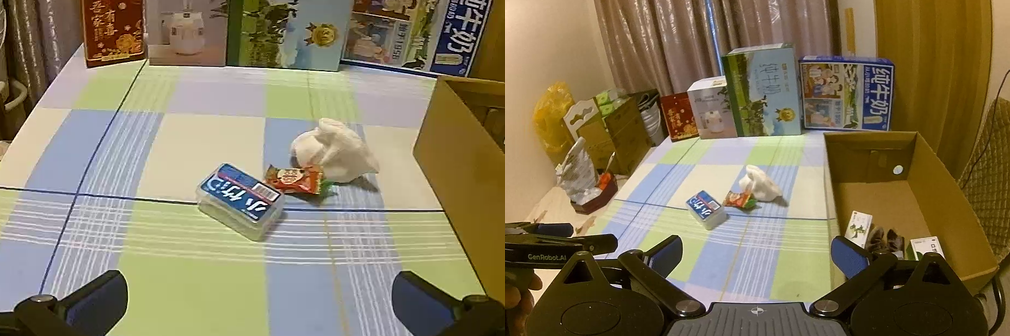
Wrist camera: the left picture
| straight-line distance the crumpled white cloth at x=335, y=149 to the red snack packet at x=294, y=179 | 2 inches |
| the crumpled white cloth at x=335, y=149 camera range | 17 inches |
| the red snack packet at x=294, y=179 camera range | 18 inches |
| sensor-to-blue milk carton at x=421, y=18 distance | 25 inches |
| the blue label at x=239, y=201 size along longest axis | 3 inches |
